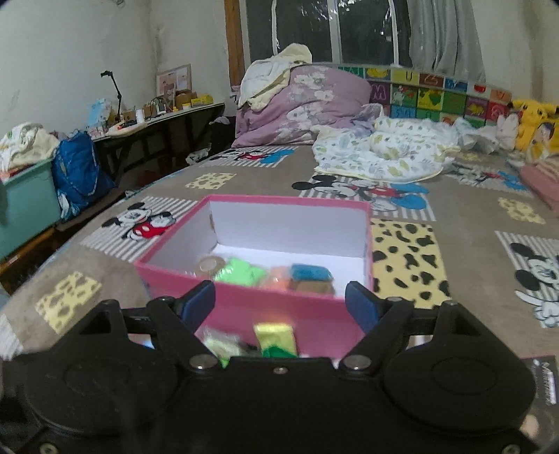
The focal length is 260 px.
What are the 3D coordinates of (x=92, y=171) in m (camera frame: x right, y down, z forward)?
(-0.946, -0.272, 1.037)

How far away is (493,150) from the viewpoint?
96.5cm

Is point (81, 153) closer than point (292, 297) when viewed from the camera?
No

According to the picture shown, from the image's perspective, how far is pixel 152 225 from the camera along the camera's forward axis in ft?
1.939

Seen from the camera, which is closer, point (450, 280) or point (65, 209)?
point (450, 280)

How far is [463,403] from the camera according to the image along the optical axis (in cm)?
3.5

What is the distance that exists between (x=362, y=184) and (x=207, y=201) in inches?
18.14

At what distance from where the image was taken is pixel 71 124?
117.5 centimetres

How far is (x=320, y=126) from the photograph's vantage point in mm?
1084

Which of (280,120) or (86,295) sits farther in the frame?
(280,120)

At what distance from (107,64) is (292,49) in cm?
135.4

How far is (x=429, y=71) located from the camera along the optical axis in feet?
3.908

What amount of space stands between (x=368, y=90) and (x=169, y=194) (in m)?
1.256

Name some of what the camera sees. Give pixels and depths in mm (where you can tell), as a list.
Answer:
- purple duvet (307, 104): 1140 mm
- desk (157, 122)
- tape roll (209, 264): 399 mm
- leafy blanket (384, 153): 824 mm
- blue bag (78, 171): 951 mm
- green bag (239, 274): 350 mm

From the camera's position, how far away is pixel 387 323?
0.071 metres

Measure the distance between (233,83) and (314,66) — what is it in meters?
0.739

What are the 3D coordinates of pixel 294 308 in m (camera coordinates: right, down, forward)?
(0.013, 0.079, 0.238)

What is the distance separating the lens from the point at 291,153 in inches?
41.63
